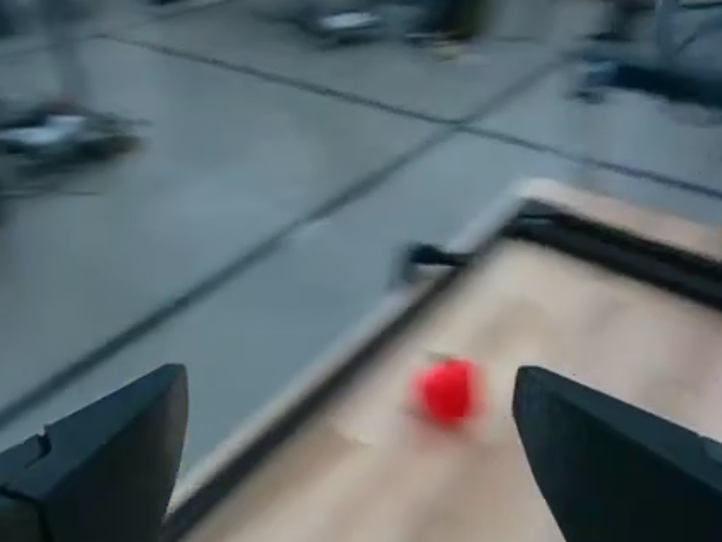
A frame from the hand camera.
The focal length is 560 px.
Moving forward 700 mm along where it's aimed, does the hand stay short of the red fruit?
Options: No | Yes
No
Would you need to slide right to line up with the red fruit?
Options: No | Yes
Yes
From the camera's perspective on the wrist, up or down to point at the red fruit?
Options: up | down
down
